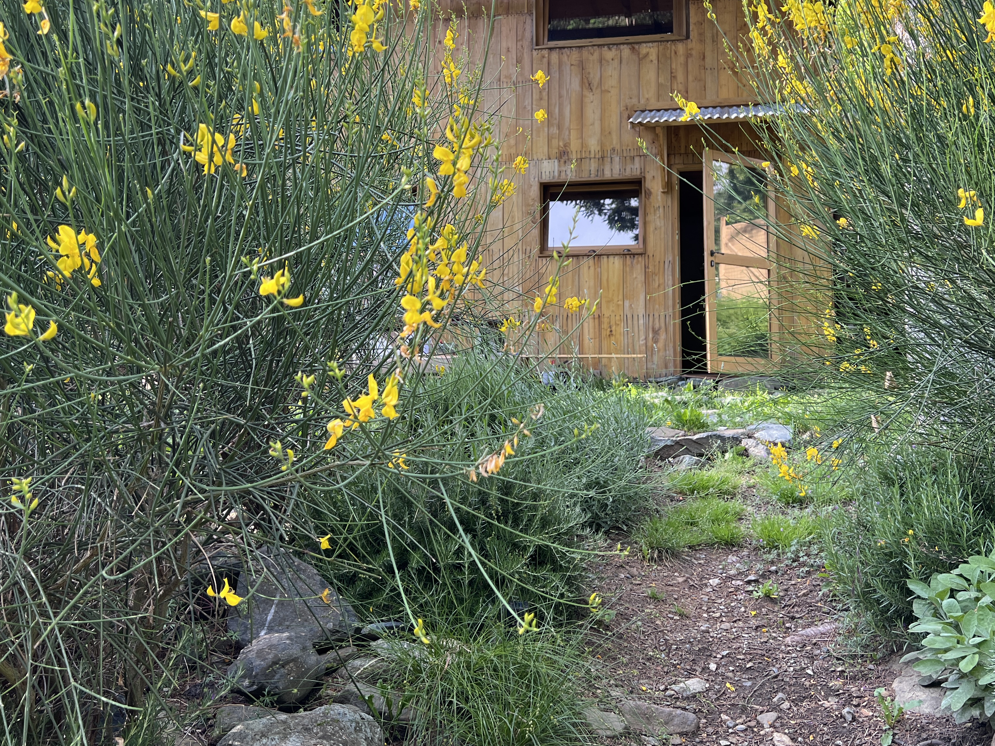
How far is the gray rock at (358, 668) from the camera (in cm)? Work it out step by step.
Edges: (334, 671), (391, 671)
True size: about 17.5 cm
Size in the image = 391 - 334 = 57 px
Focal length: about 870 px
Distance = focal length * true size / size in the image = 870 * 17.5 / 57 = 267.1 cm
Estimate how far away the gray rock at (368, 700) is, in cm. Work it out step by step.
Edges: (341, 690), (415, 718)
True size: about 23.2 cm
Size in the image = sqrt((415 - 341)^2 + (718 - 690)^2) = 79 px
Distance = focal length * true size / size in the image = 870 * 23.2 / 79 = 255.5 cm
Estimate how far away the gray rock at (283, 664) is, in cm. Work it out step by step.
Edges: (227, 669), (326, 668)
True size: about 28.5 cm
Size in the image = sqrt((326 - 227)^2 + (669 - 668)^2) = 99 px
Distance = focal length * true size / size in the image = 870 * 28.5 / 99 = 250.5 cm
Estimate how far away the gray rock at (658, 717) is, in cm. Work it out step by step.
Edges: (618, 707), (699, 724)
True size: about 26.7 cm
Size in the image = sqrt((699 - 618)^2 + (724 - 707)^2) = 83 px
Distance = focal length * true size / size in the image = 870 * 26.7 / 83 = 279.9 cm
